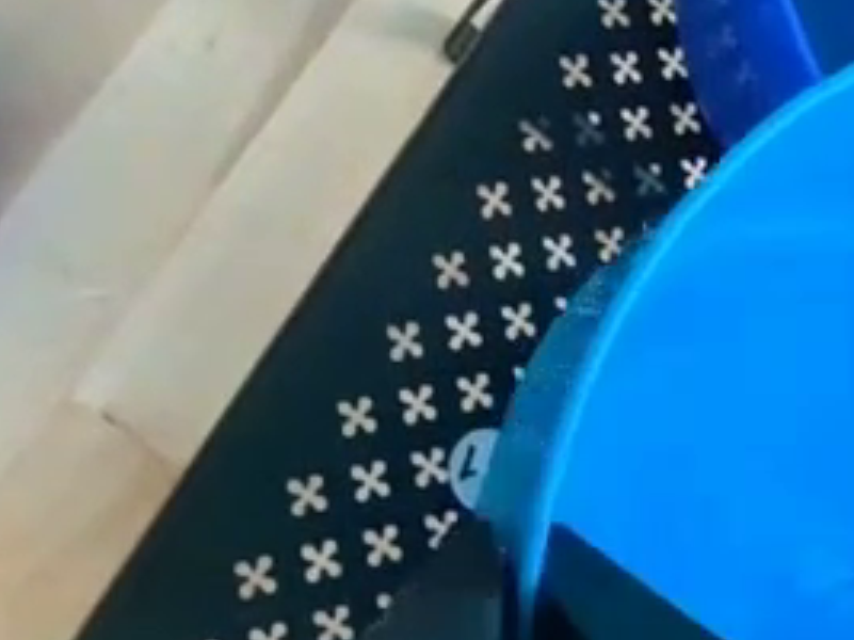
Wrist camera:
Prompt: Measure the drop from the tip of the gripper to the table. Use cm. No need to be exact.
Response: The tips are 22 cm up.

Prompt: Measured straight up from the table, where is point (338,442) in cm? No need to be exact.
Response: Its height is 15 cm.

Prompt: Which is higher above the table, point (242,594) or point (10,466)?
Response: It's point (242,594).

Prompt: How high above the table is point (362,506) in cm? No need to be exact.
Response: Its height is 15 cm.

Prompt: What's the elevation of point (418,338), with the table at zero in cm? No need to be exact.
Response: It's 15 cm up.

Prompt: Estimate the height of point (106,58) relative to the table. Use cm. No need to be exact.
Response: Its height is 0 cm.

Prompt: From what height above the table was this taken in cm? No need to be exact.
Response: The camera is at 32 cm.

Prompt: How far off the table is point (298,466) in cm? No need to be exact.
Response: Its height is 15 cm.

